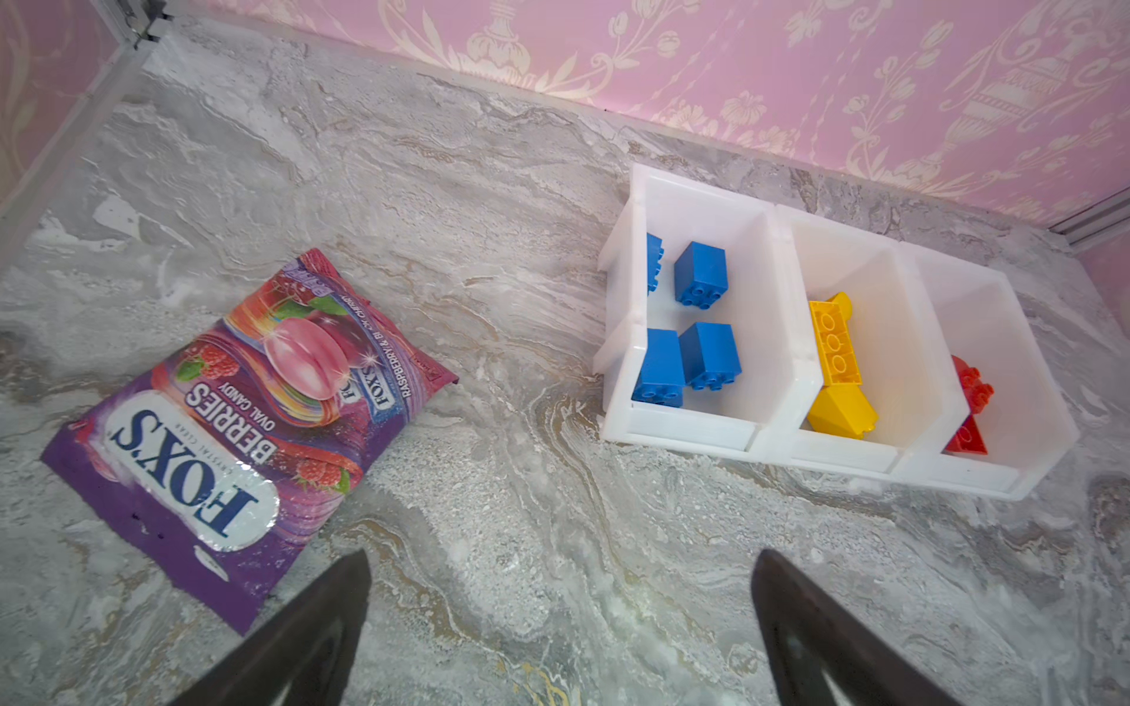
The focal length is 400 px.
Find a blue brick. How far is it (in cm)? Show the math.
Pixel: (700, 266)
Endpoints: (674, 275), (726, 275)
Apparent span = 726 - 674 = 52 px
Physical span ~ 4.2 cm
Depth = focal length * physical span / apparent span = 400 * 4.2 / 52 = 32.3 cm
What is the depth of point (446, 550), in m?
0.235
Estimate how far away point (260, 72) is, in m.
0.336
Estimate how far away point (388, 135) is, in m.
0.345
